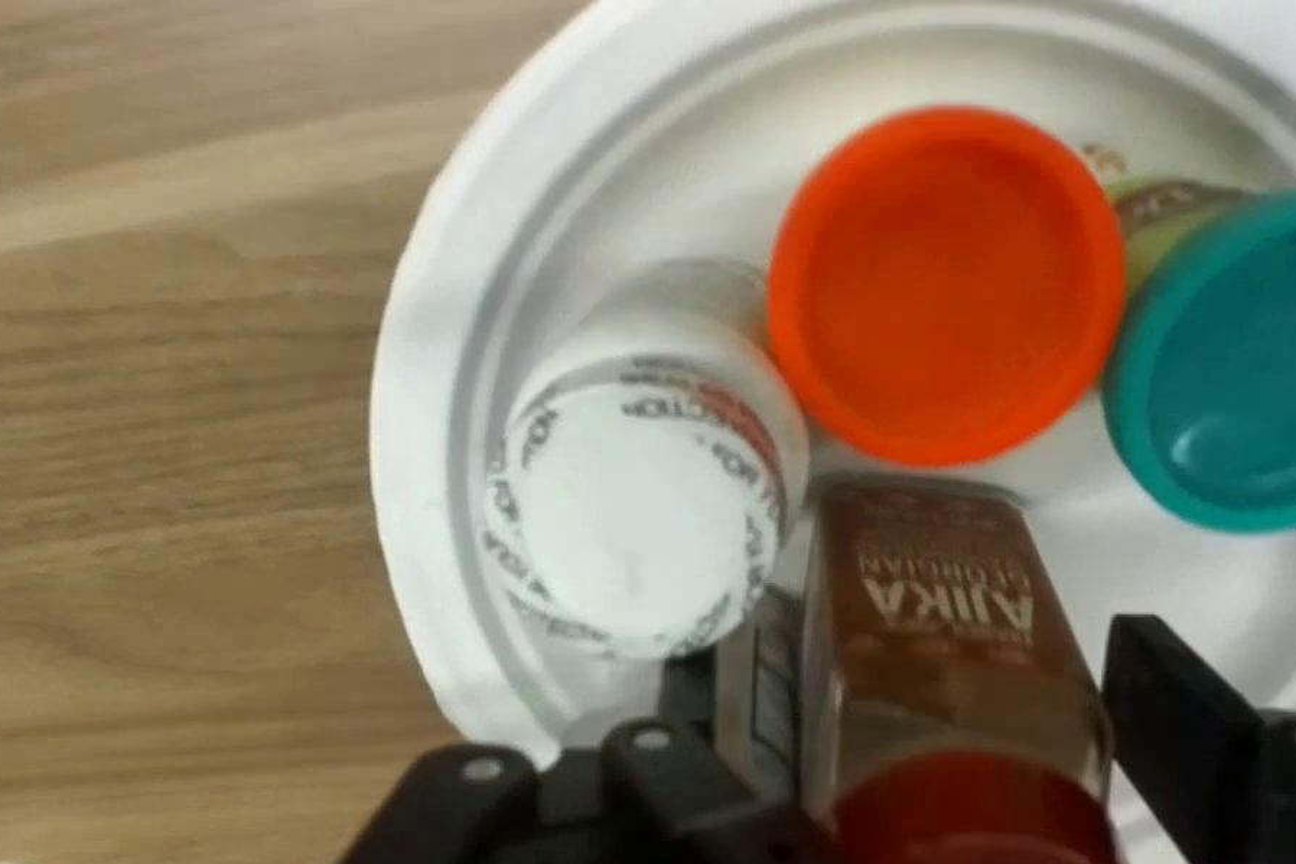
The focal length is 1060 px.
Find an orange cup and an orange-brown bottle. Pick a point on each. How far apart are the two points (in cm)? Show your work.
Orange cup: pixel (944, 271), depth ≈ 15.1 cm
Orange-brown bottle: pixel (957, 726), depth ≈ 14.7 cm
Offset in the image plane ≈ 6.4 cm
Depth offset = 15.1 − 14.7 = 0.4 cm
Total distance = √(offset in the image plane² + depth offset²) = √(6.4² + 0.4²) = 6.4 cm
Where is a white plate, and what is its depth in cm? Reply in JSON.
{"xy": [637, 156], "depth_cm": 18.6}
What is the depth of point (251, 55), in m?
0.198
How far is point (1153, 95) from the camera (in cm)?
17.8
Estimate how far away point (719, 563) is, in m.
0.140
